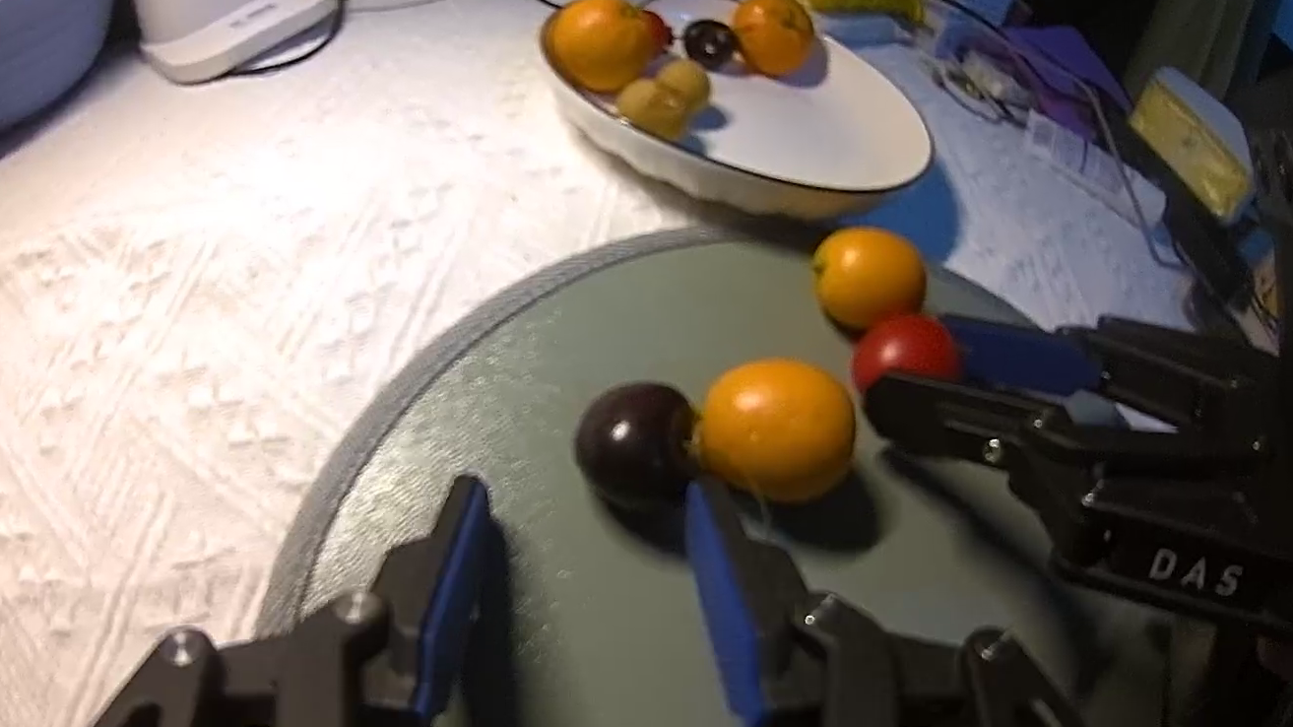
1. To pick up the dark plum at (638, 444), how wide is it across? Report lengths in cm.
2.4 cm.
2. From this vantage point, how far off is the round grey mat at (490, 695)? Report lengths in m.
0.107 m.
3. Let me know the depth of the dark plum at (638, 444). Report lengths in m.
0.121 m.
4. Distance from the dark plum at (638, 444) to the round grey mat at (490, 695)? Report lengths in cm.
6.1 cm.
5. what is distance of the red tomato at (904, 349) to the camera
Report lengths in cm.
14.7 cm.
